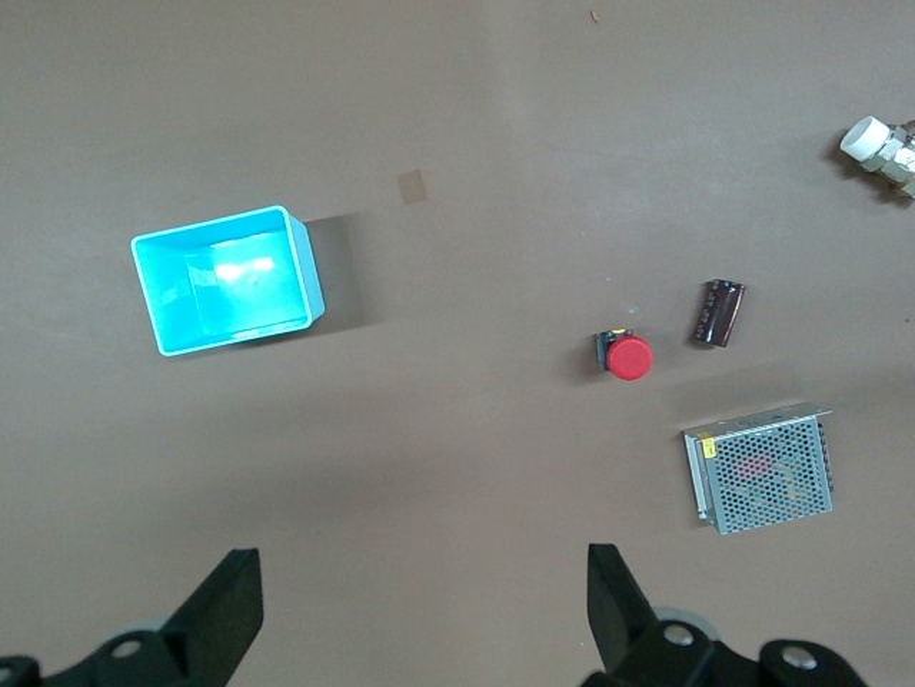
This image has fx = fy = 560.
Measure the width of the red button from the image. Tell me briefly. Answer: Looks like 3.8 centimetres.
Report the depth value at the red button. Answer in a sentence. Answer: I'd estimate 47.9 centimetres.
